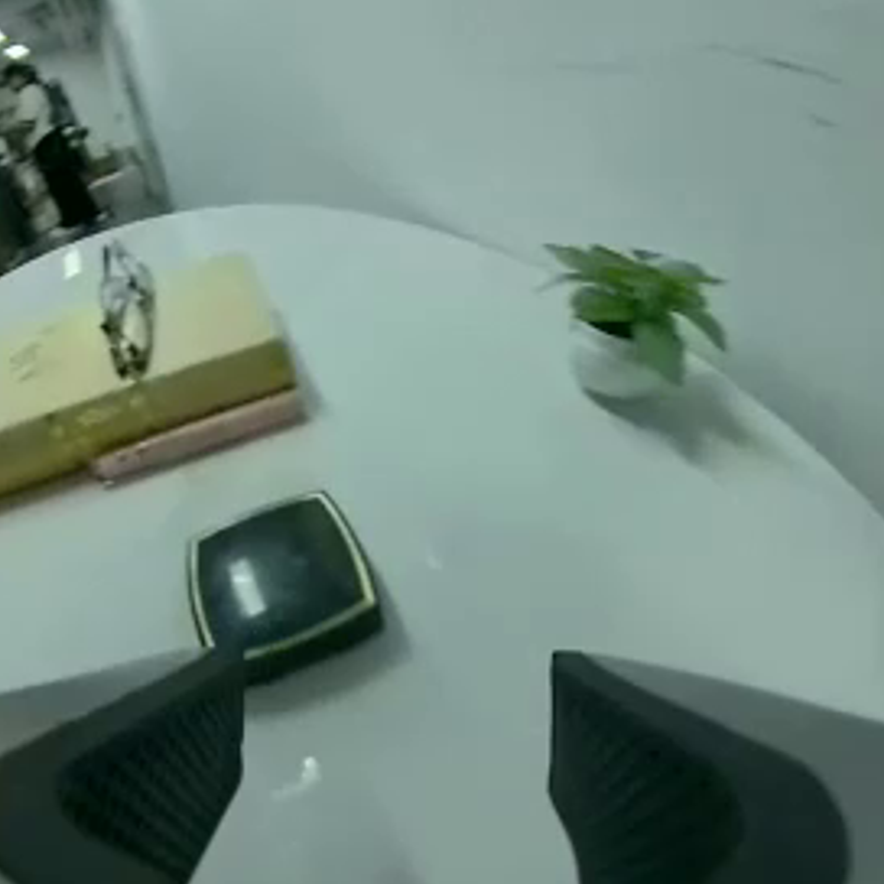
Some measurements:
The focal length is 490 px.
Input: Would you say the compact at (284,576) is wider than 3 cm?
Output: yes
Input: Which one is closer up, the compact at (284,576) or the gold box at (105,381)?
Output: the compact
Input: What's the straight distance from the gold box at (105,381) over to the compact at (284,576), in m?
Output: 0.157 m
